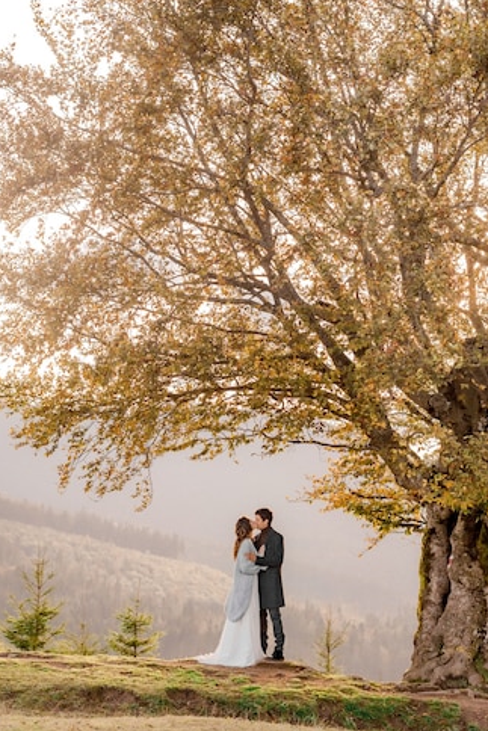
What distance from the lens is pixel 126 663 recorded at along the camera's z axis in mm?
21670

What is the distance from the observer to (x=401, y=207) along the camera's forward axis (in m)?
18.9

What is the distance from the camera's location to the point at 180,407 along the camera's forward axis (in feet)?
75.6

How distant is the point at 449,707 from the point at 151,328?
10.0 m

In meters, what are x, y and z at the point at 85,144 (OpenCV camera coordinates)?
(-3.47, -4.85, 21.28)

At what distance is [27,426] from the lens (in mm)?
22741

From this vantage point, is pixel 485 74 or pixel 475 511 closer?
pixel 485 74

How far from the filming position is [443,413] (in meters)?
22.8

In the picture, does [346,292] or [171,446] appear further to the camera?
[171,446]

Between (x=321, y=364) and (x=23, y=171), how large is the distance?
26.4ft

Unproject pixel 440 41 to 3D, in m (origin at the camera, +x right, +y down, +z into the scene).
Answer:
(4.08, -6.73, 20.04)

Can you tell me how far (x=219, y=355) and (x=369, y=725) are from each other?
318 inches

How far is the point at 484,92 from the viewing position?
19978 millimetres

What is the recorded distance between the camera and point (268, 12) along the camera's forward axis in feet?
68.3

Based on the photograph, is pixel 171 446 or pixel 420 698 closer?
pixel 420 698

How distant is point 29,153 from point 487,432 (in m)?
12.0

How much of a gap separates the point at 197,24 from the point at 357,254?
588 centimetres

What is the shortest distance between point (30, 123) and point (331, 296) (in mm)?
8034

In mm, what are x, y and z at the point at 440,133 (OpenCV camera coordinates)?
(3966, -4683, 19480)

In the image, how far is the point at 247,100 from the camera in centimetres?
2131

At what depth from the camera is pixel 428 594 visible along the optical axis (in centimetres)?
2344
